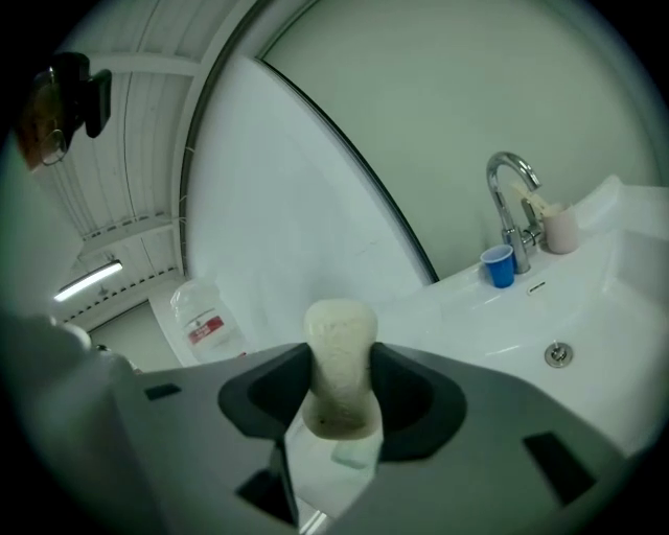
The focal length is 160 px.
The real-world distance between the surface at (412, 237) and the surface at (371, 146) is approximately 36.7 centimetres.
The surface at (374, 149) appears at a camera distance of 49.1 centimetres.
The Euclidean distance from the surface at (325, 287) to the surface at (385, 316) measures 25.9 centimetres.
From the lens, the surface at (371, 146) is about 49.2 centimetres away.
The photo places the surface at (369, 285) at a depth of 52.3 centimetres.
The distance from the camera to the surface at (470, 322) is 28.3 centimetres.
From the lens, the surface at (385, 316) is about 49.3 centimetres away.
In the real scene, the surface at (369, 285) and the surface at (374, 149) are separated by 49.2 centimetres, point to point.
